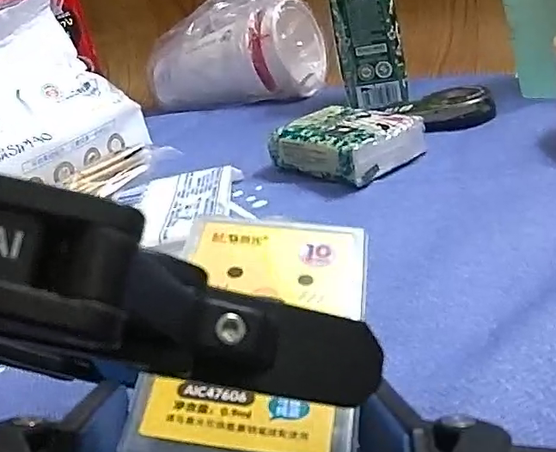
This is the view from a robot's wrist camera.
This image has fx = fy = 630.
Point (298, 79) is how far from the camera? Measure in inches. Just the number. 20.8
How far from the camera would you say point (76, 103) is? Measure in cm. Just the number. 45.0
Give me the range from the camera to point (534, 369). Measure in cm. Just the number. 17.1
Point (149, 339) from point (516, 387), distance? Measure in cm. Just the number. 11.4
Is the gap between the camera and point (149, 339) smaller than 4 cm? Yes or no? No.
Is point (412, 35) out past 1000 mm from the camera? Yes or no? No.
